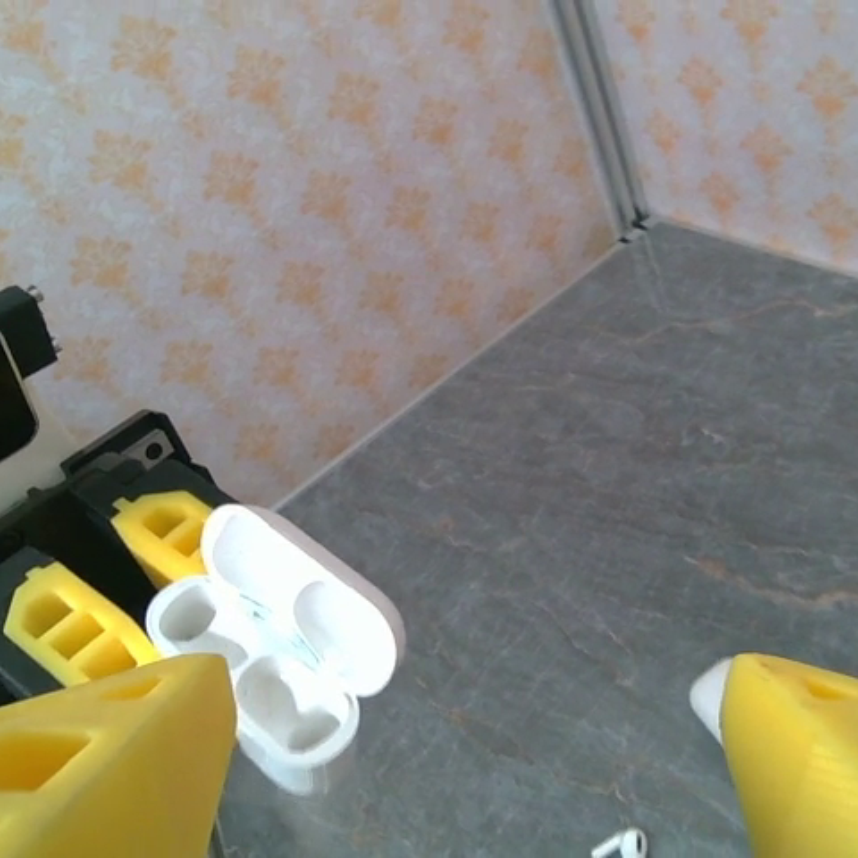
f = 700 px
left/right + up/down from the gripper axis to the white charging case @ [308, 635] Left by 3.9 cm; down by 4.2 cm.
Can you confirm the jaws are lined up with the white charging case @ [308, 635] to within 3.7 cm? Nope.
